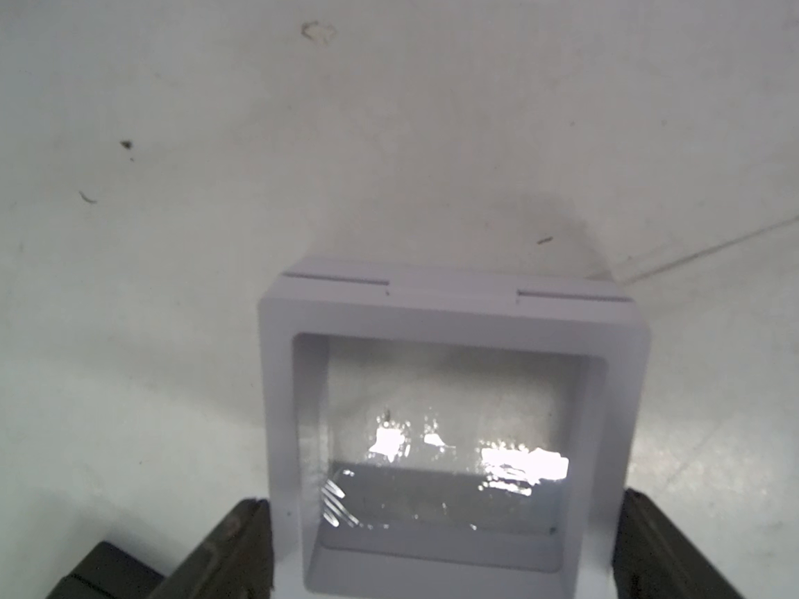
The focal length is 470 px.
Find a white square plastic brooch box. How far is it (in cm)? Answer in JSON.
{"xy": [454, 387], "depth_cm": 10.3}
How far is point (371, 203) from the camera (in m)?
0.09
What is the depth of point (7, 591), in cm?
13.0
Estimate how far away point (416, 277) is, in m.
0.09
